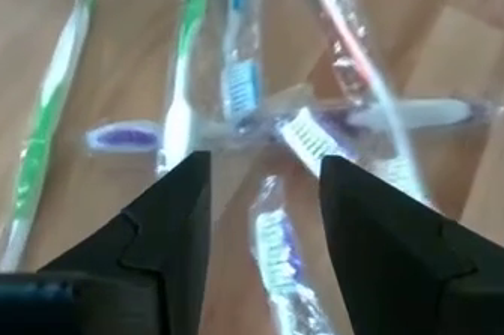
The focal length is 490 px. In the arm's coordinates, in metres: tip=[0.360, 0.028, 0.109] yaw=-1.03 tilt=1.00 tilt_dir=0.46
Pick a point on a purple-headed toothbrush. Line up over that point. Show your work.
Purple-headed toothbrush: at (127, 137)
Where the gripper would land: (215, 298)
Error right in the image ≈ -0.041 m
Error up in the image ≈ 0.061 m
Image right, in the arm's axes = (cos(yaw), sin(yaw)) = (cos(-1.03), sin(-1.03)) = (0.515, -0.857)
Image up, in the arm's axes = (-sin(yaw), cos(yaw)) = (0.857, 0.515)
Move = error right · image right + error up · image up = -0.041 · (0.515, -0.857) + 0.061 · (0.857, 0.515) = (0.031, 0.067) m
New position = tip + move = (0.360, 0.028) + (0.031, 0.067) = (0.391, 0.095) m
Distance to move = √(0.031² + 0.067²) = 0.074 m
Lined up before the move (within 0.02 m)? 0.074 ≥ 0.02, so no
